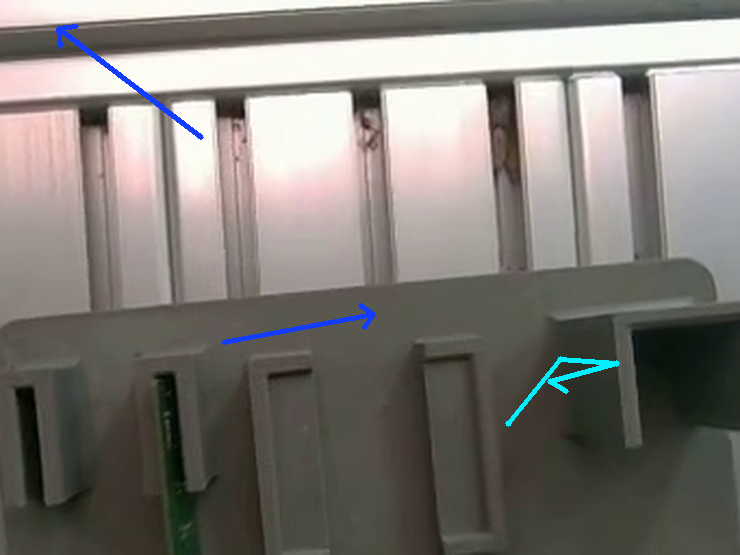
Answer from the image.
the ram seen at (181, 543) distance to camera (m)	0.214
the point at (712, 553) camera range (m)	0.247
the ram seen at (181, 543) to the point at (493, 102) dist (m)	0.156
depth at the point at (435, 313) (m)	0.243
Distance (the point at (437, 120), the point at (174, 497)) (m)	0.131
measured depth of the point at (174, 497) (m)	0.214
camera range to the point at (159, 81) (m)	0.250
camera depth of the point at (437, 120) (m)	0.258
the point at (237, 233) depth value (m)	0.251
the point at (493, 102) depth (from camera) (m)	0.265
